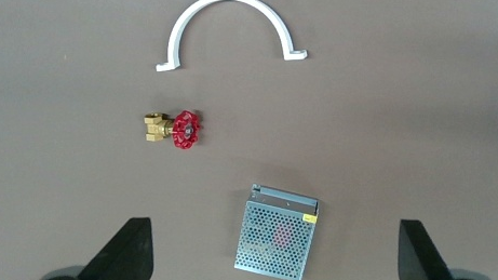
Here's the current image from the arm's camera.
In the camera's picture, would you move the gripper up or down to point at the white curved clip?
up

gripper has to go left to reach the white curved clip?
yes

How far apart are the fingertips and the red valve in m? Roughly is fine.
0.42 m

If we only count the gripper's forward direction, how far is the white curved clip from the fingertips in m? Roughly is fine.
0.39 m

